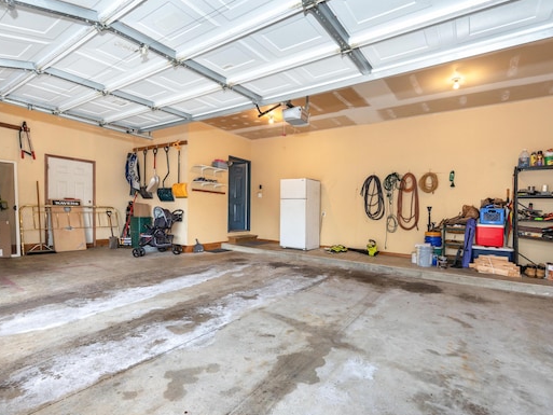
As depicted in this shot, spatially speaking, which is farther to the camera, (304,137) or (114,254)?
(304,137)

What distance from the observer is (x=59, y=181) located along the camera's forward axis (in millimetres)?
6996

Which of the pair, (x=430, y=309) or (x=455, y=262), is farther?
(x=455, y=262)

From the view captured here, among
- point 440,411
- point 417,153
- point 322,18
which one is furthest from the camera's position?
point 417,153

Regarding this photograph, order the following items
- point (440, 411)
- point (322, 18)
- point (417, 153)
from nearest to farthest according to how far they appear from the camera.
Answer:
1. point (440, 411)
2. point (322, 18)
3. point (417, 153)

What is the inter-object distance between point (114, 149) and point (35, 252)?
3140 millimetres

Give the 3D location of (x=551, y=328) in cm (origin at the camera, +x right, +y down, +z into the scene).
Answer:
(284, 124, 282)

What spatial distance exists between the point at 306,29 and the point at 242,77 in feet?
3.86

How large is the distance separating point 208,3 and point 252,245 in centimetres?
599

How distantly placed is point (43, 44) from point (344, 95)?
4.22m

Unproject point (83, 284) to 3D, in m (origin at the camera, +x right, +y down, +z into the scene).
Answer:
(-2.76, 1.10, 4.15)

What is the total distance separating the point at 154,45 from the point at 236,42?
0.84m

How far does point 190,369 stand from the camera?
2.05m

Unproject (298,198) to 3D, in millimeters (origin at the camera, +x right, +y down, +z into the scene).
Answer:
(550, -217, 6956)

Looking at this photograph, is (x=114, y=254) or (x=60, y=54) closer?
(x=60, y=54)

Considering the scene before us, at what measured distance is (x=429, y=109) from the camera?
5.80 meters

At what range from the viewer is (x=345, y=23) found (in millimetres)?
2405

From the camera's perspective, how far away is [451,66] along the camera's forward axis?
3.96 m

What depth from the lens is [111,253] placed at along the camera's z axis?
657 centimetres

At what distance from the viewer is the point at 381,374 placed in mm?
2005

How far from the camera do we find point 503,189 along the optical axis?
5.36m

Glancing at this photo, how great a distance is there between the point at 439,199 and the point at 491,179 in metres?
1.00

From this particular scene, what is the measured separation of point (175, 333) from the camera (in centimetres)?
262
